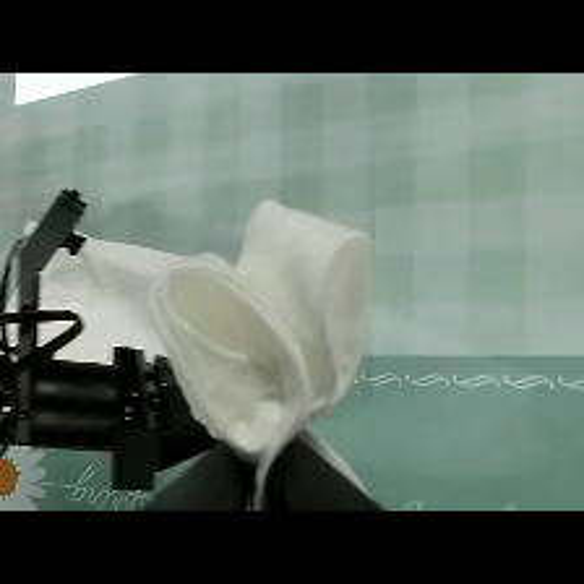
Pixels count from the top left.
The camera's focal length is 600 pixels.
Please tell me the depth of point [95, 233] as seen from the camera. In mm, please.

616 mm

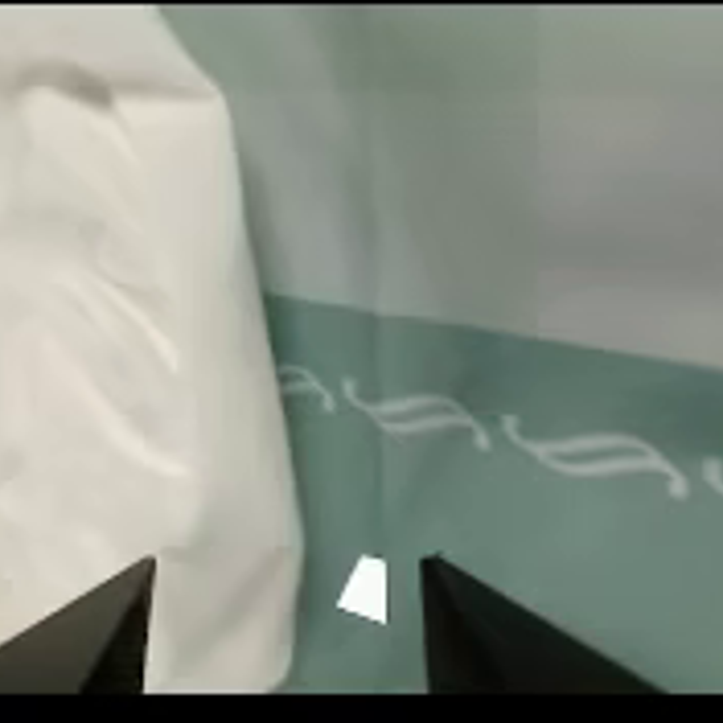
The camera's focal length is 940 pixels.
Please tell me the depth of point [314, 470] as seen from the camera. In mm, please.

221 mm

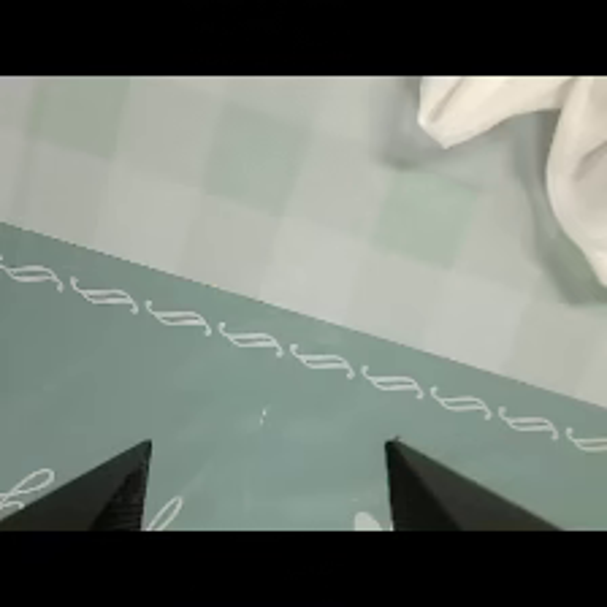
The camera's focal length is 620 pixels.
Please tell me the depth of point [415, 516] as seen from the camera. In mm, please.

169 mm

